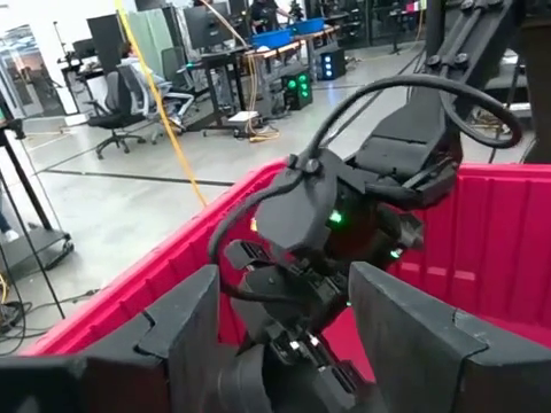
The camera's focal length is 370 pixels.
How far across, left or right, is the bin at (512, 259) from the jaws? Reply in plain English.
The arm's lateral step to align the jaws with the bin at (512, 259) is 11.5 inches to the right.
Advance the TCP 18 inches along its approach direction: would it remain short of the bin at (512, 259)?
no
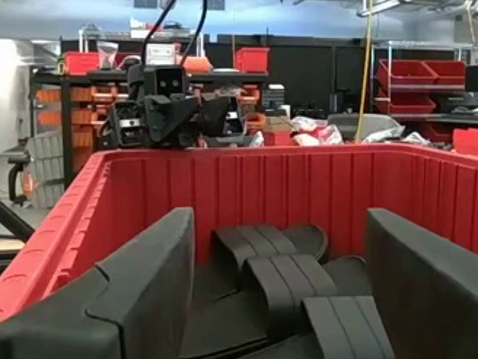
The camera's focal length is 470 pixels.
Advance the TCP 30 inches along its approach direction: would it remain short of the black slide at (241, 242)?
no
